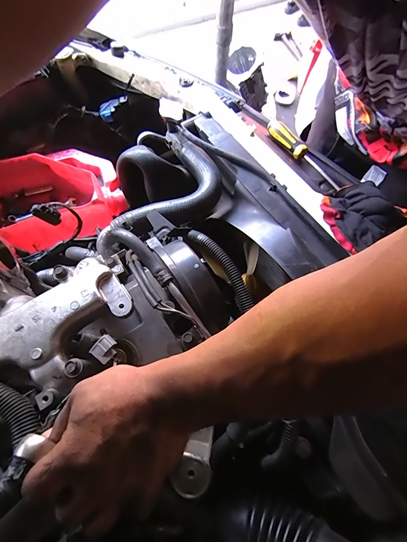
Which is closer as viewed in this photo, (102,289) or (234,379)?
(234,379)

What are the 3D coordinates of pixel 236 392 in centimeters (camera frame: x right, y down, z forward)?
(2.3, 8.2, 19.1)

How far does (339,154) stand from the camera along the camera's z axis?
0.65m

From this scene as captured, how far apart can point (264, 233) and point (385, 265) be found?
0.30 metres

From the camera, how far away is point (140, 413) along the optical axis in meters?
0.22

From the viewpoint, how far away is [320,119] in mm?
654

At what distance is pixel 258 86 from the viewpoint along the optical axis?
6.245 feet

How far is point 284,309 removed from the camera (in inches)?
7.29

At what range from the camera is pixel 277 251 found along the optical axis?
0.43 meters

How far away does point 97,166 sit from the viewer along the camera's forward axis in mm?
643

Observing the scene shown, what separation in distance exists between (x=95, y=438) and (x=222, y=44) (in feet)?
6.31

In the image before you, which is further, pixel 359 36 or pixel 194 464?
pixel 194 464

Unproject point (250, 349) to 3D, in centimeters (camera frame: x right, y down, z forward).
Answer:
(3.1, 5.3, 19.0)

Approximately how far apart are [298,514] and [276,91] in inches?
100.29

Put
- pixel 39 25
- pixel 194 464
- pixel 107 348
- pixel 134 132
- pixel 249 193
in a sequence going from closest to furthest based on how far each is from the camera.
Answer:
pixel 39 25 < pixel 194 464 < pixel 107 348 < pixel 249 193 < pixel 134 132

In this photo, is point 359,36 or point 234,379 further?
point 359,36

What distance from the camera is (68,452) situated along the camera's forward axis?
0.20 meters

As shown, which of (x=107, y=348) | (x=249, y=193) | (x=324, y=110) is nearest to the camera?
(x=107, y=348)

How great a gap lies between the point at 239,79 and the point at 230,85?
0.205 ft

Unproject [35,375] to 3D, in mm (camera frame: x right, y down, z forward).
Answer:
(-179, 111, 302)

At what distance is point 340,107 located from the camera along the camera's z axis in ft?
1.83

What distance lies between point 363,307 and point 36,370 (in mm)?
315

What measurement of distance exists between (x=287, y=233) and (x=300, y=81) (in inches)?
92.32
